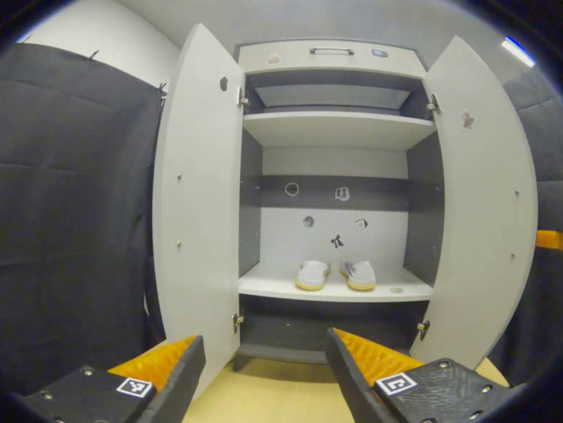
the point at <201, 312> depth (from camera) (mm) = 332
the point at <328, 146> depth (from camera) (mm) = 738
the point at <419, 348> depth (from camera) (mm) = 374
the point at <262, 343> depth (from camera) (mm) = 525
